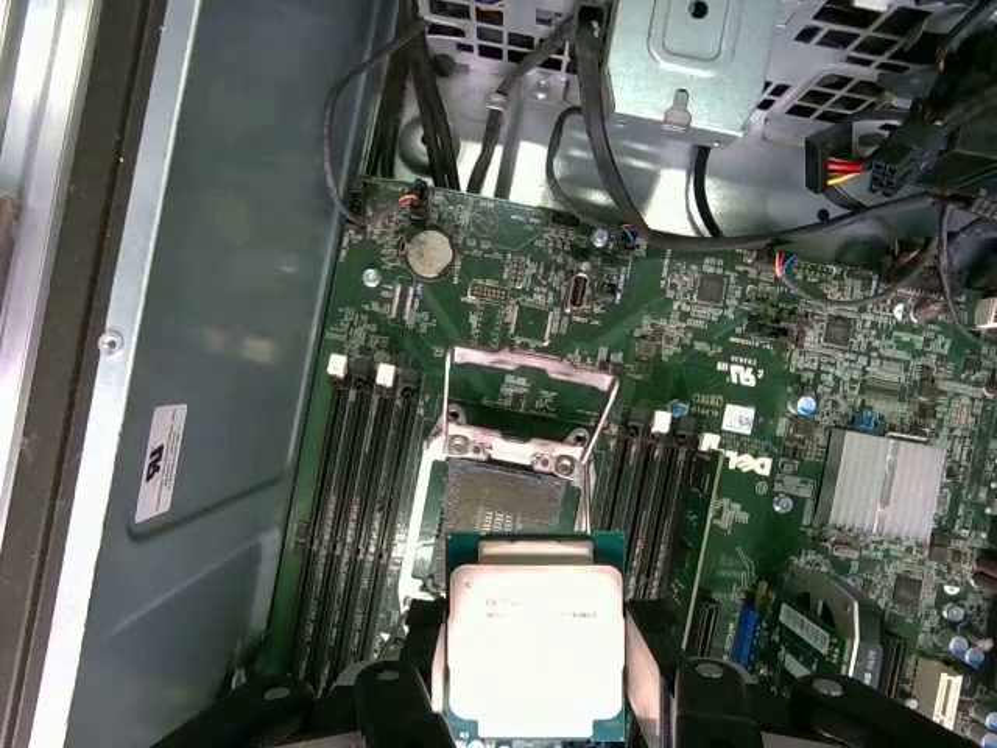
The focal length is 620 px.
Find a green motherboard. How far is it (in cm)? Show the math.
Location: (711, 349)
Opposite edges: (306, 426), (986, 544)
Span in the image = √((986 - 306)² + (544 - 426)²) = 690 px
Real span ≈ 30.2 cm
Depth = focal length × real span / span in the image = 620 × 30.2 / 690 = 27.1 cm
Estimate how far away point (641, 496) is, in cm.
26.5
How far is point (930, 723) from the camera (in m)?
0.09
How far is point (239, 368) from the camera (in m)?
0.20
